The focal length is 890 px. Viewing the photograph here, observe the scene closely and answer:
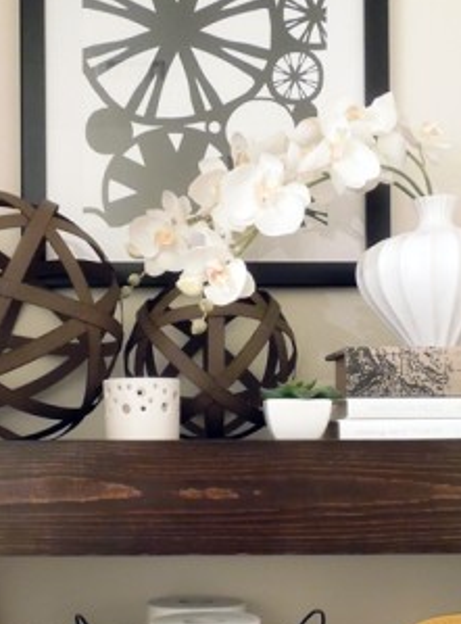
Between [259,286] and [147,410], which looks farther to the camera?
[259,286]

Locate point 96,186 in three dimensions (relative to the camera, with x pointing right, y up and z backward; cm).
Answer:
(-17, 15, -113)

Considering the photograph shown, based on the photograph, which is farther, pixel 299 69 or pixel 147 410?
pixel 299 69

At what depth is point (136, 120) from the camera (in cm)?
114

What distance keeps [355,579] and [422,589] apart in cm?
8

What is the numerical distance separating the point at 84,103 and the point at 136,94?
0.07m

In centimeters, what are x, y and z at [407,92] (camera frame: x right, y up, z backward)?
(22, 27, -117)

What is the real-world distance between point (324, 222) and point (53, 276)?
34cm

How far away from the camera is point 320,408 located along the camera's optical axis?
0.88 meters

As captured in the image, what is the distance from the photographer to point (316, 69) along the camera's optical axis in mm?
1158

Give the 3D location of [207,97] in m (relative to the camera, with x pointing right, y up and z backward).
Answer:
(-0.03, 0.27, -1.15)

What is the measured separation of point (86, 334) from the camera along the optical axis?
0.92m

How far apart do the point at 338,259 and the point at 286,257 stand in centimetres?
6

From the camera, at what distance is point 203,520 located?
83cm

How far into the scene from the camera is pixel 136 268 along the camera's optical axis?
1.10 metres

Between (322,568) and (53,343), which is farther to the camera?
(322,568)

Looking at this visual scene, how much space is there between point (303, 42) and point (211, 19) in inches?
4.7

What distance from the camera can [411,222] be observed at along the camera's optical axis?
3.76 ft

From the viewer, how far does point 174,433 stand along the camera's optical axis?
2.94 feet

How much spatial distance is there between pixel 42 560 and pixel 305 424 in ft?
1.34

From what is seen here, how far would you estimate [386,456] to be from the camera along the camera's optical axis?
0.85 m
